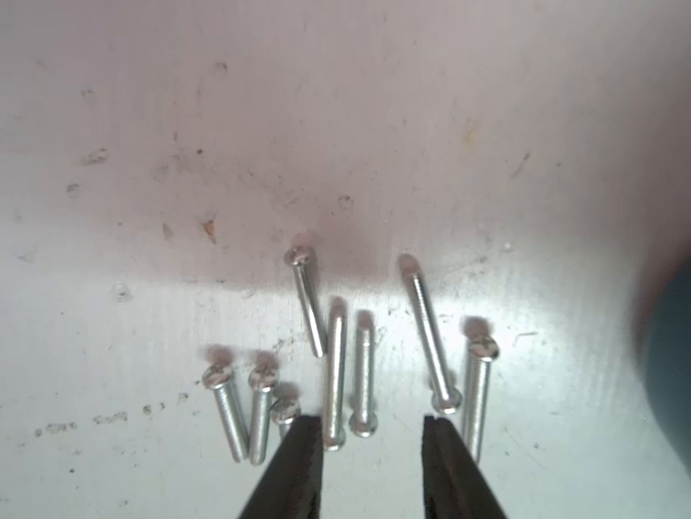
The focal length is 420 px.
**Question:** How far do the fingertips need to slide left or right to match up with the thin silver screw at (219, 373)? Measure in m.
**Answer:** 0.045 m left

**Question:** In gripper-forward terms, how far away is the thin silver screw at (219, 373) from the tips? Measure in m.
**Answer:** Approx. 0.029 m

